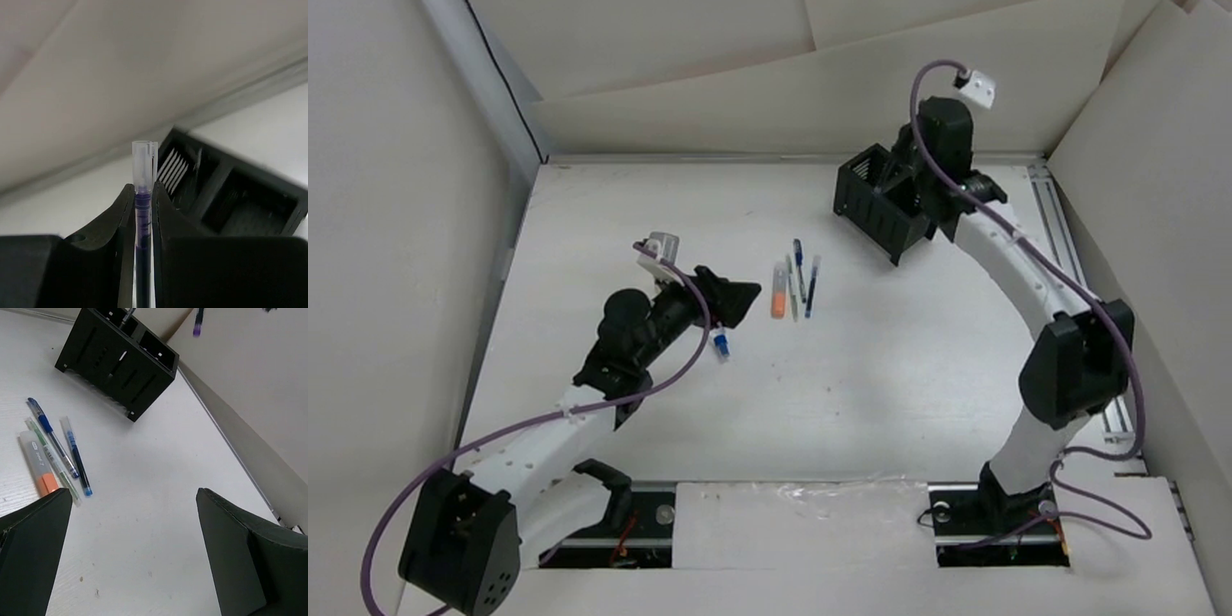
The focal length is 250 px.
> For the surface at <144, 534> and the grey marker at <38, 461>, whose distance to the camera is larger?
the surface at <144, 534>
> How far is the grey marker at <38, 461> from the thin blue pen at <76, 456>? No need to be exact.
6 cm
> Tell me how far into the scene the surface at <106, 519> sits, measured from the camera. No need to be exact.
37 cm
> What's the depth of the thin blue pen at <76, 456> in this frame? No need to be exact.
38 cm
> What's the z-distance of the surface at <50, 324> from the camera? No need to be exact.
53 cm
> How far away does the surface at <219, 532> sit from the point where this was shot? No need to be exact.
11 cm
